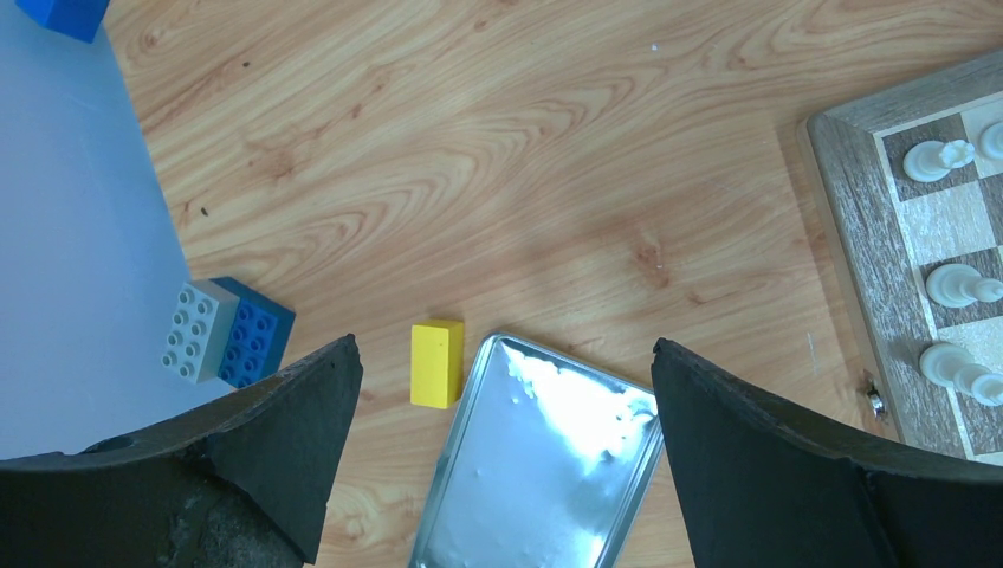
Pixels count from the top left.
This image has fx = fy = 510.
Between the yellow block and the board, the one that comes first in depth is the board.
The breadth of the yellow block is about 1.2 inches.
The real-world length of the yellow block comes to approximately 2.1 inches.
